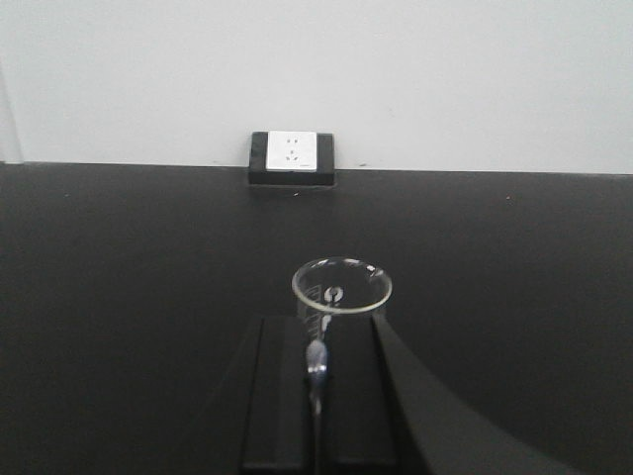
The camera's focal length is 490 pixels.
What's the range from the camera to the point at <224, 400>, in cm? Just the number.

9

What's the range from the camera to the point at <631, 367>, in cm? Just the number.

43

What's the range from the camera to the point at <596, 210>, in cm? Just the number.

75

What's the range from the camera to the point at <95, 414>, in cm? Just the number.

37

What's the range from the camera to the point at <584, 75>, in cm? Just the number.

83

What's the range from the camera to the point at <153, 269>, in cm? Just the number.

57

